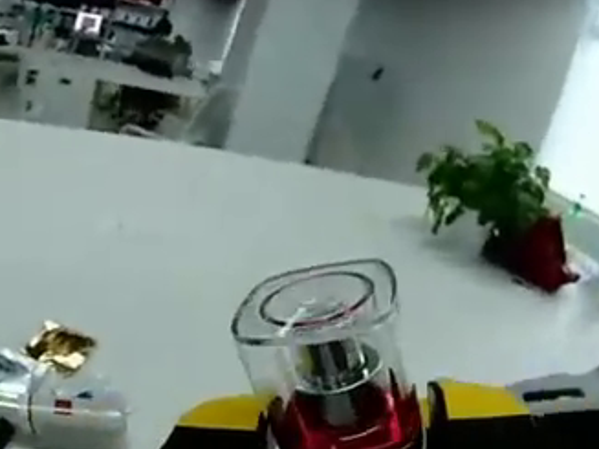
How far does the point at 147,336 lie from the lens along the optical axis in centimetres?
40.0

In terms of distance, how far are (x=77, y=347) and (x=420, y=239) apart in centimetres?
86.0

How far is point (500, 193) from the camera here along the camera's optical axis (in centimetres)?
87.3

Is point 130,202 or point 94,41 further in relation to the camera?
point 94,41

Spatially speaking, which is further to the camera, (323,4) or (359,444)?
(323,4)

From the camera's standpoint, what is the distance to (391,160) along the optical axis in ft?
10.547

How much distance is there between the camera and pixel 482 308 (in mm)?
702

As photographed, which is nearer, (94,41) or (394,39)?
(394,39)

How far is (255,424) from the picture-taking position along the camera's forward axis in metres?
0.090

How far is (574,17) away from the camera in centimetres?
184.6

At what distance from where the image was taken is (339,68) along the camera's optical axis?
3815mm

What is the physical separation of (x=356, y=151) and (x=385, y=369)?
3588 mm

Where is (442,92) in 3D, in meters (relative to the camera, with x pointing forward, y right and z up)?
(2.786, 1.108, 1.039)

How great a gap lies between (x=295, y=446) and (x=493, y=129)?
1.097 m

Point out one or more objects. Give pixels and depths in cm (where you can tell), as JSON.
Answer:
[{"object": "white table", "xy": [156, 246], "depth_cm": 57.9}, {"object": "potted plant", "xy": [500, 200], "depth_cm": 86.9}, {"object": "clear square cap", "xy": [319, 310]}]

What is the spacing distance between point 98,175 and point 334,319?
80.6 centimetres

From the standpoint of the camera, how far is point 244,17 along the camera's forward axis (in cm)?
286.2

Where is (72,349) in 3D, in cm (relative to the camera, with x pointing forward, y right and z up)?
(33.7, -23.7, -12.8)
